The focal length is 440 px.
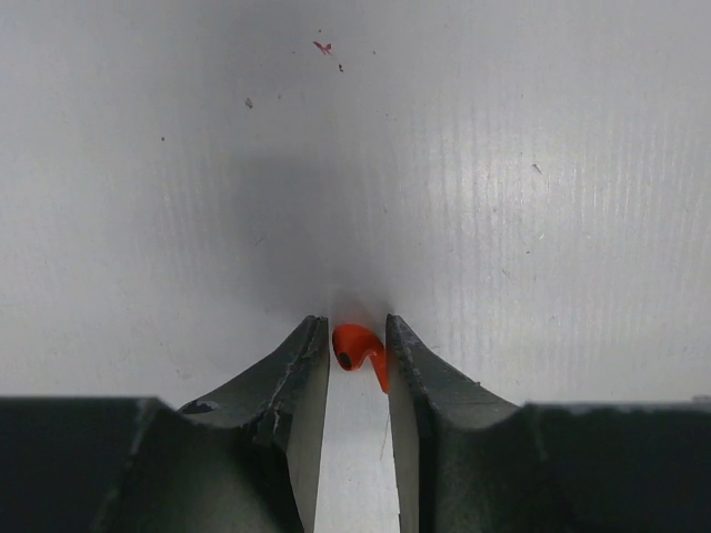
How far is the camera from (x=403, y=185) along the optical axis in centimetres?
13.7

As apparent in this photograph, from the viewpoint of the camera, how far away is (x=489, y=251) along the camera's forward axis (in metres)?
0.143

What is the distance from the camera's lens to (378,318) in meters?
0.151

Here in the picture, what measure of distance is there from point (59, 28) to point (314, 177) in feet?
0.278

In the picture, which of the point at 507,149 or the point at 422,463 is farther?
the point at 507,149

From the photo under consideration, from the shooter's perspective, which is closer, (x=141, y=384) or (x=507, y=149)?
(x=507, y=149)

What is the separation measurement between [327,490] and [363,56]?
15.8 cm

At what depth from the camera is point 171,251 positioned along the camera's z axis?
0.145 metres

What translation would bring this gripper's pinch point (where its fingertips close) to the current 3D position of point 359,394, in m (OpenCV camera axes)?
(0.001, 0.027, 0.010)

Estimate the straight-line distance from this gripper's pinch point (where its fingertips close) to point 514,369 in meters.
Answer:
0.060

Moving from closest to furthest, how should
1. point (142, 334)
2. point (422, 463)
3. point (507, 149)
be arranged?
point (422, 463) → point (507, 149) → point (142, 334)

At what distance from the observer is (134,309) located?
0.495 feet

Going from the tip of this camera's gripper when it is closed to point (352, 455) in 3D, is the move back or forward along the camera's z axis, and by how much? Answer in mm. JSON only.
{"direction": "forward", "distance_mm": 18}

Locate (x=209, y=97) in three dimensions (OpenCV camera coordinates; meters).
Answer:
(-0.044, -0.052, 0.130)

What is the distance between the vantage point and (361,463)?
16.9 centimetres

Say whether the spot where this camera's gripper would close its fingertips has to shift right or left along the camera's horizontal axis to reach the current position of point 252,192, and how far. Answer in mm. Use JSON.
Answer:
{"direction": "left", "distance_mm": 33}

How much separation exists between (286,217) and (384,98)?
48mm

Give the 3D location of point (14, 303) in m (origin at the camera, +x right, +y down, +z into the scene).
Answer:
(-0.120, 0.012, 0.151)

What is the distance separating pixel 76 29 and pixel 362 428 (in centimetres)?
15.9

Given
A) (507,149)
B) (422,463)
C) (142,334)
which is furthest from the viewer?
(142,334)

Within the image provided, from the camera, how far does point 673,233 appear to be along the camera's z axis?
14.0 cm

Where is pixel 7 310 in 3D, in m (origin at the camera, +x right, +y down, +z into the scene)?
(-0.123, 0.014, 0.152)

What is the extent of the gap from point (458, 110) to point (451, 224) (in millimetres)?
35

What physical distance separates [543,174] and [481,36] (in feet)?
0.148

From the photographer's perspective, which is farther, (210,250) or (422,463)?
(210,250)

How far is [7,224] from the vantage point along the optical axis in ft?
0.468

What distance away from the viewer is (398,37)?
0.125m
